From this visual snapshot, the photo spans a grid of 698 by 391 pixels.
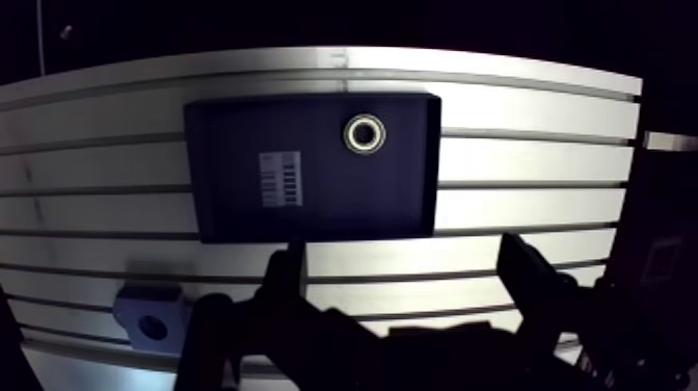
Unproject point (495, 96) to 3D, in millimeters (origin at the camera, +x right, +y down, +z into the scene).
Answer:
(148, -94, 335)

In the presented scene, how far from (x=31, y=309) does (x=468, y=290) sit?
1.833 ft

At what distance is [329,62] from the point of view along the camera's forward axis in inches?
12.69

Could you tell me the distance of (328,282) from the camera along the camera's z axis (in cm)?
40.2

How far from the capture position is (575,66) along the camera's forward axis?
325 millimetres

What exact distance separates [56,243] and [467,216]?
0.45m

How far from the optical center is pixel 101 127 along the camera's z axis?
0.33 m

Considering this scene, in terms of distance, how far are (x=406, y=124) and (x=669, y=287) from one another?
7.843ft

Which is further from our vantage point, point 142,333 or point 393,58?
point 142,333

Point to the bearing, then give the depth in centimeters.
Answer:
(365, 131), 33.5 centimeters

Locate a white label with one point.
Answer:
(277,179)

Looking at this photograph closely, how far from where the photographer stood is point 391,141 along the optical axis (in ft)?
1.12

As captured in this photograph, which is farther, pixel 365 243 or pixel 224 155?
pixel 365 243

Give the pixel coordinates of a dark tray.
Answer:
(311, 213)

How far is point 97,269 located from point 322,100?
31.1 cm

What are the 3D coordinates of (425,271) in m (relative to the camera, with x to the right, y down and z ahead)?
(0.093, 0.074, 0.397)

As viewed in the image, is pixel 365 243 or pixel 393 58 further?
pixel 365 243

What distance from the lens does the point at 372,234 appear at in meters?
0.36

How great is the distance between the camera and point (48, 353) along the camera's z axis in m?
0.42

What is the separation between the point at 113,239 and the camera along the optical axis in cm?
37.5

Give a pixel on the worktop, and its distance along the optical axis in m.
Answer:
(539, 113), 0.341 m
